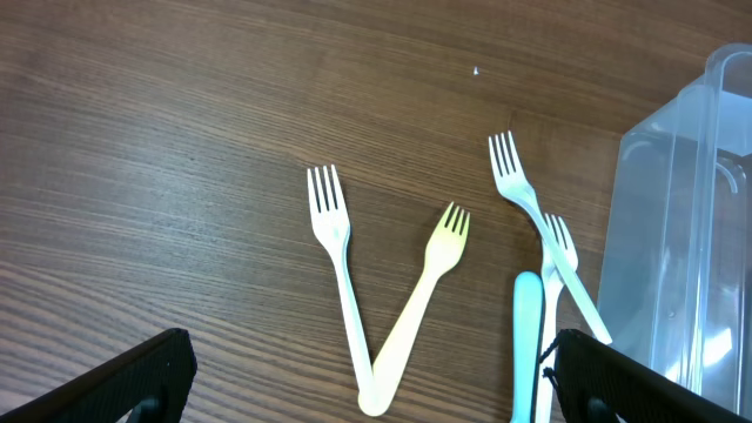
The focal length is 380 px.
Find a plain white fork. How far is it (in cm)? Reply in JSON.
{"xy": [330, 219], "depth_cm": 27.5}
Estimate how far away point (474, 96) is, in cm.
31.9
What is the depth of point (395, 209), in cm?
28.8
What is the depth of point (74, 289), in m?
0.25
